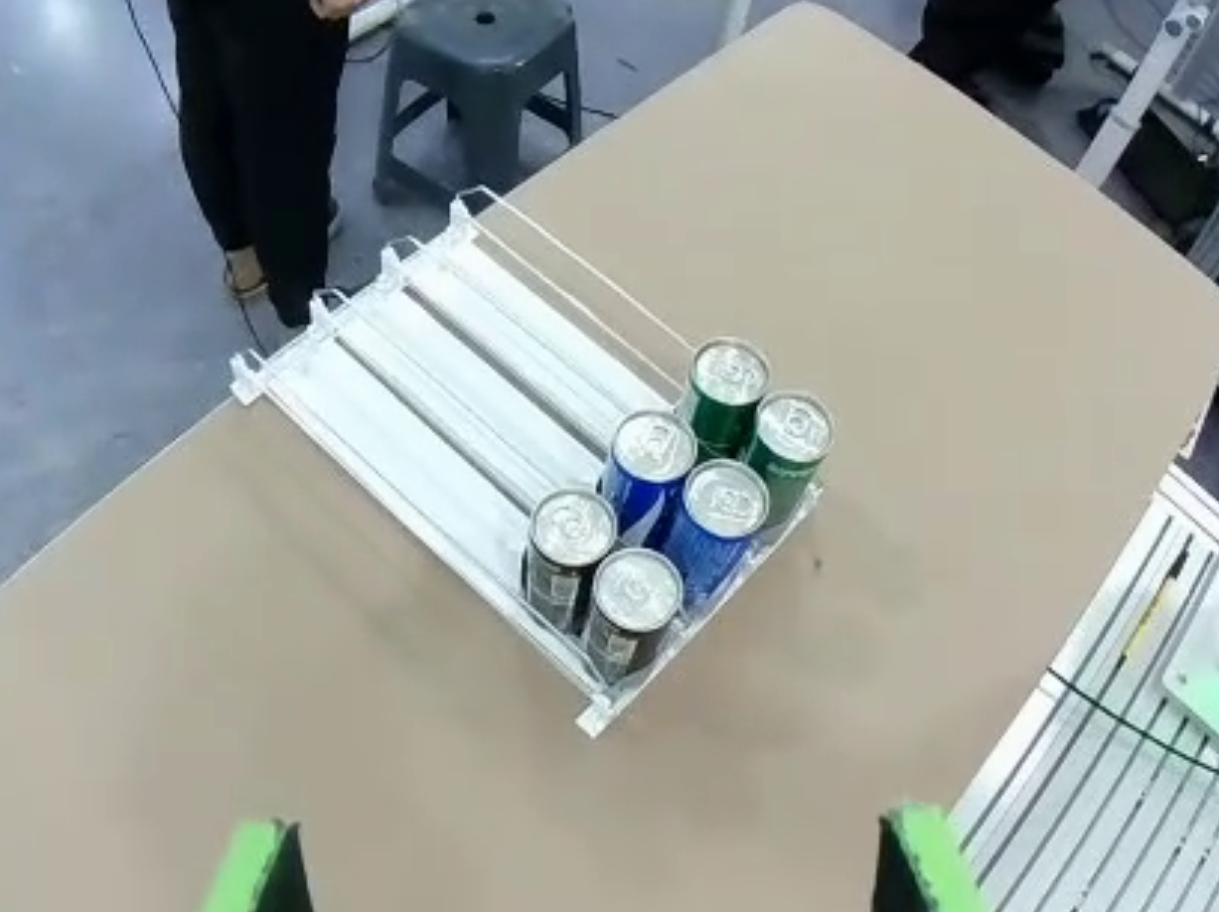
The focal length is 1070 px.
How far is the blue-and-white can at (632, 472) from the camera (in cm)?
64.2
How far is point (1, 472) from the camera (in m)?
1.67
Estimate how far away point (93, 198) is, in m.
1.96
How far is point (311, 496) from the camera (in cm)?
75.7
